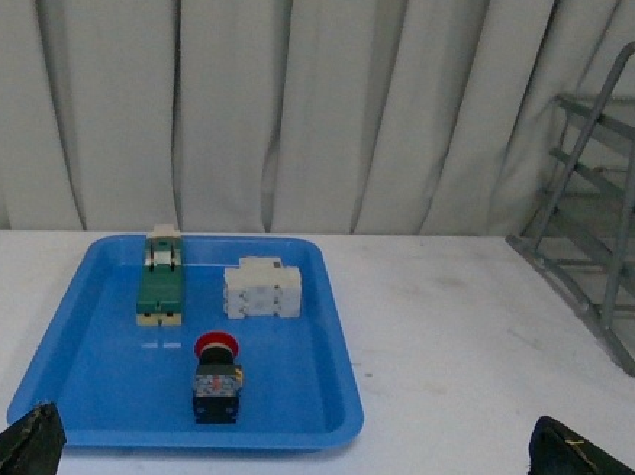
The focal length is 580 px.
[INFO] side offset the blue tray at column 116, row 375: left 11 cm
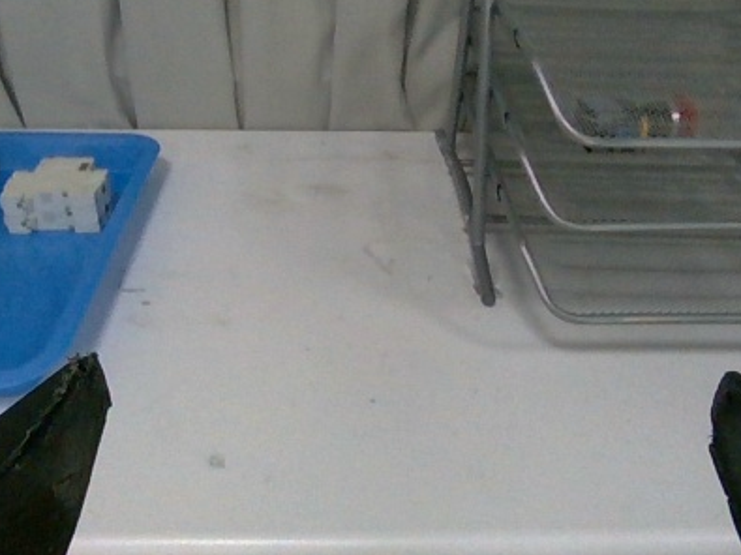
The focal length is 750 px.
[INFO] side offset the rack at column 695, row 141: right 19 cm
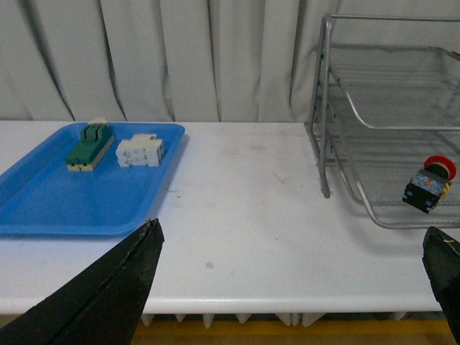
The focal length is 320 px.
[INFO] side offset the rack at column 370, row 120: right 14 cm
